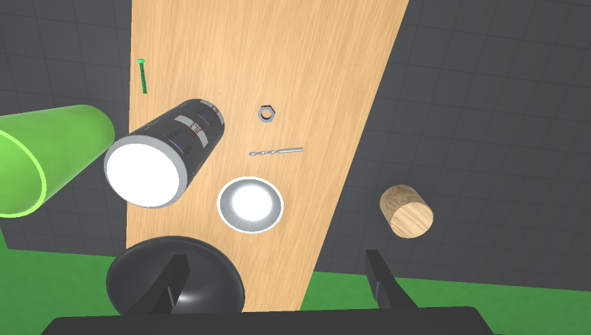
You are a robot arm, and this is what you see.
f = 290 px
Tell me which of the can @ [164, 154] and the bolt @ [143, 75] sits nearer to the lens. The can.
Tell me the distance from the viewpoint to the bowl @ [250, 204]. 13.6 inches.
how much deeper in the frame is the cylinder @ [405, 211] than the cup @ [51, 151] 3.6 inches.
